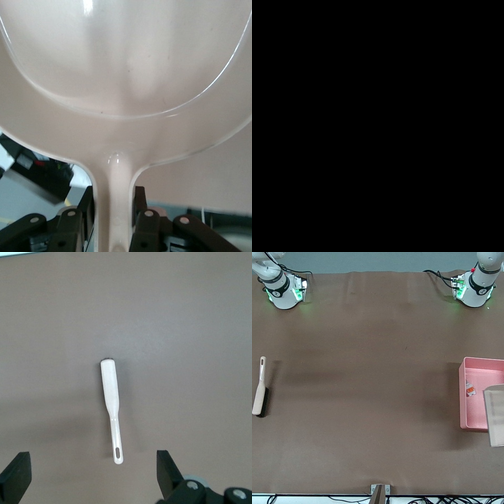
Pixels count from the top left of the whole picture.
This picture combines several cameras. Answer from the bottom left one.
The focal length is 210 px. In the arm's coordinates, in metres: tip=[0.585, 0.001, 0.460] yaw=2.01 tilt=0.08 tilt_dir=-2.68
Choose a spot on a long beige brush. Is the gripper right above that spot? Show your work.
Long beige brush: pixel (111, 404)
Where the gripper would land: (103, 391)
Error right in the image ~ 0.022 m
Error up in the image ~ -0.031 m
Image right, in the arm's axes = (cos(yaw), sin(yaw)) = (cos(2.01), sin(2.01)) = (-0.425, 0.905)
Image up, in the arm's axes = (-sin(yaw), cos(yaw)) = (-0.905, -0.425)
Move = error right * image right + error up * image up = 0.022 * (-0.425, 0.905) + (-0.031) * (-0.905, -0.425) = (0.019, 0.033) m
New position = tip + move = (0.585, 0.001) + (0.019, 0.033) = (0.604, 0.034) m
Distance to move = sqrt(0.019**2 + 0.033**2) = 0.038 m
Lined up (within 0.02 m)? 0.038 >= 0.02, so no
